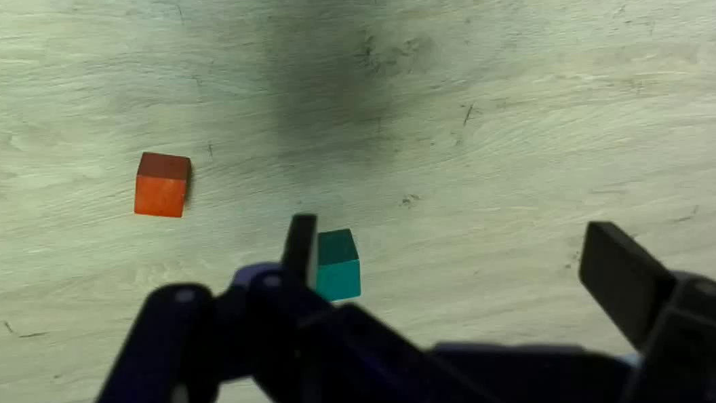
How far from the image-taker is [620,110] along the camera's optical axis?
508 mm

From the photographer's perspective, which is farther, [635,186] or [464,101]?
[635,186]

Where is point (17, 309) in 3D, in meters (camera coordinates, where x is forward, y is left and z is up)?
(0.476, 0.330, -0.105)

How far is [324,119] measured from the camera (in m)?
0.44

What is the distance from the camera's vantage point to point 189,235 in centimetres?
47.1

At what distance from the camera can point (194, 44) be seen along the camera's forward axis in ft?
1.24

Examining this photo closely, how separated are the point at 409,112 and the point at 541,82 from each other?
130mm

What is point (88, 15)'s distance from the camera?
0.35 meters

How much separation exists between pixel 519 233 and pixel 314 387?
1.682 ft

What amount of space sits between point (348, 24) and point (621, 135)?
0.32 metres

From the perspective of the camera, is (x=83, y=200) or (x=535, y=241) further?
(x=535, y=241)

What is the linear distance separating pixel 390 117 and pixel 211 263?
228 mm

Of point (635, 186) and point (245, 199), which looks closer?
point (245, 199)

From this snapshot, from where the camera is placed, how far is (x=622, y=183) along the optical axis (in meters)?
0.57

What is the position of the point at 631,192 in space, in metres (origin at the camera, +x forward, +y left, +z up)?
(0.577, -0.312, 0.011)

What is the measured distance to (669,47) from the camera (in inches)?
18.87

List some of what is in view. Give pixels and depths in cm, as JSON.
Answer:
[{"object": "orange block", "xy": [161, 184], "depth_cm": 41.6}]

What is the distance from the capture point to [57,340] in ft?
1.67
